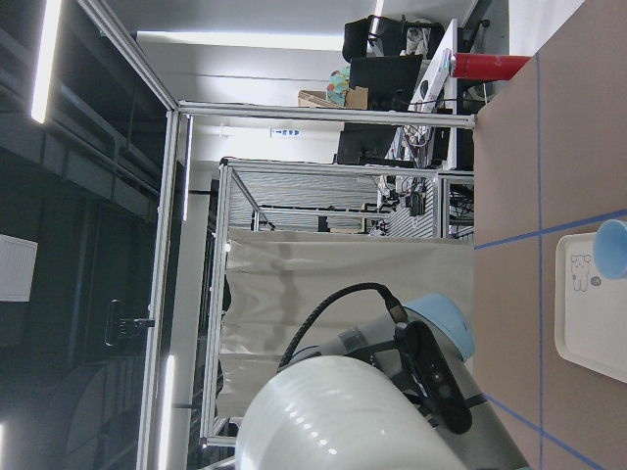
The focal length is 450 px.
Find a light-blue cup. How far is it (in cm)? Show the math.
Position in the image: (610, 240)
Opposite edges: (609, 220), (609, 278)
Apparent size = 278 − 220 = 58 px
Actual size ≈ 7.5 cm
Distance from the camera = focal length × actual size / apparent size = 450 × 7.5 / 58 = 58.2 cm
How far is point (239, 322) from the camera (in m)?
1.906
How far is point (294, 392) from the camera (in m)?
0.195
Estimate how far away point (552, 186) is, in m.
0.904
